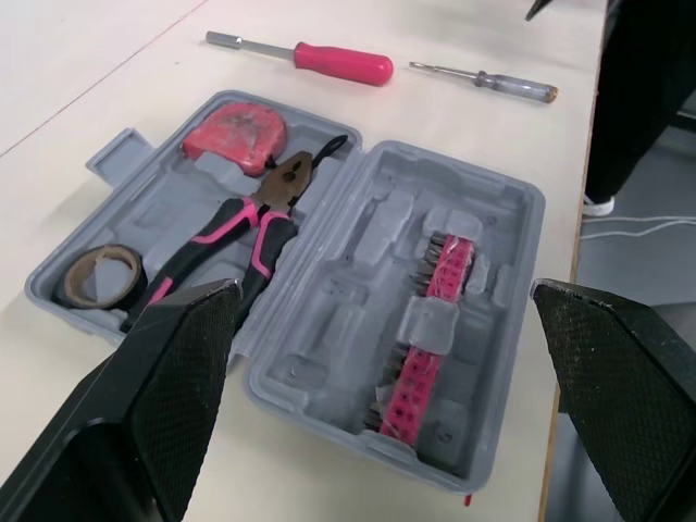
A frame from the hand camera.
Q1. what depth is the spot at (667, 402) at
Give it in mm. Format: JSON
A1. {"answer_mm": 61}

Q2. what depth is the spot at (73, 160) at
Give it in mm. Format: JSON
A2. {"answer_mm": 302}

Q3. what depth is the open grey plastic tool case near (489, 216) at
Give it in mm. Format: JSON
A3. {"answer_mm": 284}

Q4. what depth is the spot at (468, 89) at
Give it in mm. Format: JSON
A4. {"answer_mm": 381}

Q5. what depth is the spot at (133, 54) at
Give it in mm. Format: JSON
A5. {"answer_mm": 380}

